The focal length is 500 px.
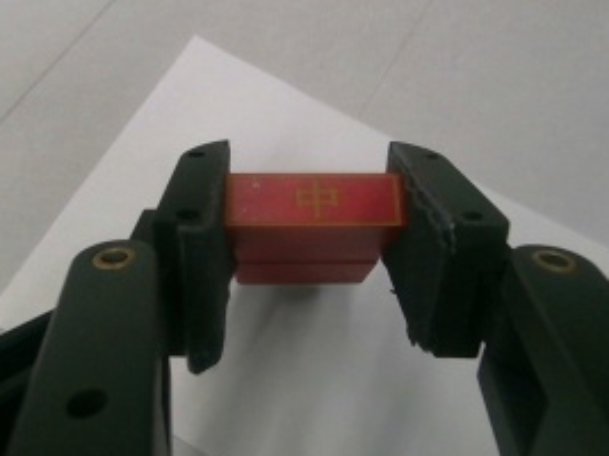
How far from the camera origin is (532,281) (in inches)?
2.87

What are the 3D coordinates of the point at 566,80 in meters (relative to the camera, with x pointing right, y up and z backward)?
(0.089, 0.050, -0.173)

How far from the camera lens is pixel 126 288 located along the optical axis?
0.067m

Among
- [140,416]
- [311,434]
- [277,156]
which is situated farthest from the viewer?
[277,156]

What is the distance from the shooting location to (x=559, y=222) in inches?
6.08

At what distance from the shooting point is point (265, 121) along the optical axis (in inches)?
6.01

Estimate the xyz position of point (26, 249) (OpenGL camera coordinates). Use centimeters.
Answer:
(-7.7, -0.6, -13.1)

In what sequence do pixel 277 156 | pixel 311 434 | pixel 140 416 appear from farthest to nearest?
pixel 277 156
pixel 311 434
pixel 140 416

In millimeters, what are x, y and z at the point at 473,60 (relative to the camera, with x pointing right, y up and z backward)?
(57, 57, -171)

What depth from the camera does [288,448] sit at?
0.403ft

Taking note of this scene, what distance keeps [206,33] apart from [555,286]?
0.133 meters

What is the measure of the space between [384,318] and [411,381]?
0.059 feet

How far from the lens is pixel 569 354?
2.37 inches

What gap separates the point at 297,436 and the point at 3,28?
155 mm

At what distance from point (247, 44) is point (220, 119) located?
0.099 feet

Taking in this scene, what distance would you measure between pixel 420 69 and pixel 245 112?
0.061 meters

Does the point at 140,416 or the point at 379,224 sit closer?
the point at 140,416

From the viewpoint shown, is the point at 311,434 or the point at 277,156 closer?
the point at 311,434

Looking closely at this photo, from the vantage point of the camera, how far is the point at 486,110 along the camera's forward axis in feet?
0.540

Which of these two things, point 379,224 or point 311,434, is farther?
point 311,434

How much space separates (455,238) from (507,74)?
0.114 meters

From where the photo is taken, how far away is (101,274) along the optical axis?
6.9 centimetres

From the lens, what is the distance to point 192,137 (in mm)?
148
